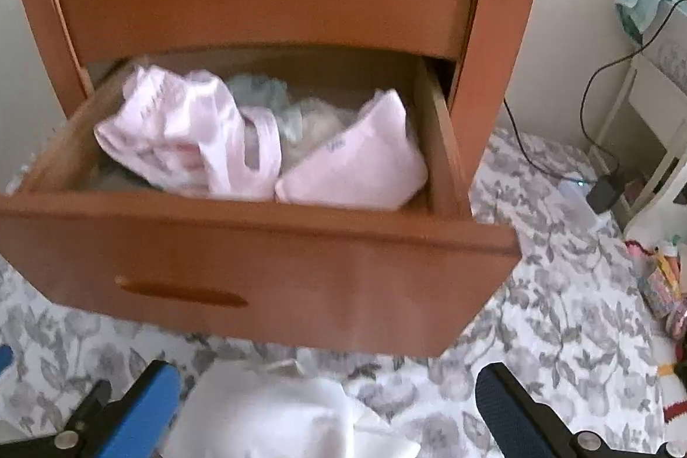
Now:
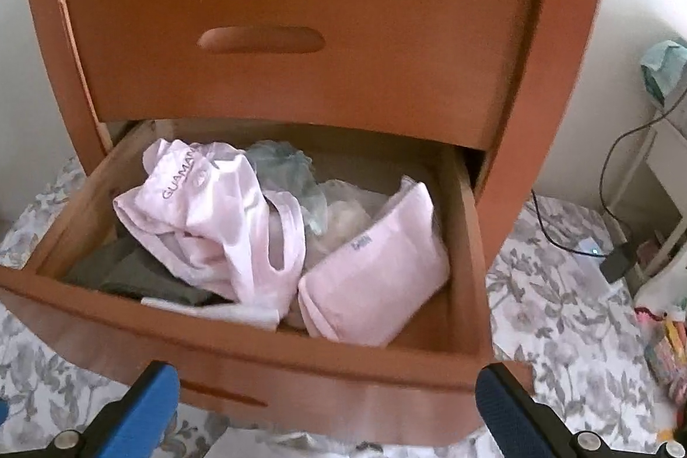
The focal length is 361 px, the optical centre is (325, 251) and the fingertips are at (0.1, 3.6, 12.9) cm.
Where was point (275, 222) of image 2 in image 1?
[251, 133]
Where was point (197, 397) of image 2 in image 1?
[179, 308]
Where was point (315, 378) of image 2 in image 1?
[298, 248]
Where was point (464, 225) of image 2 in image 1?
[438, 127]
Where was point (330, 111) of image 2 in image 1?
[301, 28]
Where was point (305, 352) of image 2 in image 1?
[285, 218]
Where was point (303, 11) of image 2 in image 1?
out of view
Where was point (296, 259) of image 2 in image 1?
[272, 164]
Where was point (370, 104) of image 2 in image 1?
[337, 19]
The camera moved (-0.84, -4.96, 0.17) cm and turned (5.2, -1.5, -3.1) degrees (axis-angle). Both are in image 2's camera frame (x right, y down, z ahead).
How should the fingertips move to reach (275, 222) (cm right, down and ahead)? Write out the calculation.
Match in image 1: (251, 133)
Lens distortion: too large to triangulate
Depth by eye ≈ 28.0 cm
Right of the camera = (x − centre x) × depth / focal length = (275 − 325) × 28.0 / 361 = -3.9 cm
Down from the camera = (y − centre y) × depth / focal length = (222 − 251) × 28.0 / 361 = -2.2 cm
From the fingertips = (right, down, depth) − fingertips = (-3.9, -2.2, 28.0) − (0.1, 3.6, 12.9) = (-4.0, -5.8, 15.1) cm
Between the fingers? no
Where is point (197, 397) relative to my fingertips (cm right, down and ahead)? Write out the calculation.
Match in image 1: (179, 308)
Lens distortion: too large to triangulate
Depth by eye ≈ 23.6 cm
Right of the camera ≈ -9.3 cm
Down from the camera ≈ 10.6 cm
From the fingertips = (right, down, depth) − fingertips = (-9.3, 10.6, 23.6) − (0.1, 3.6, 12.9) = (-9.4, 7.0, 10.7) cm
Between the fingers? no
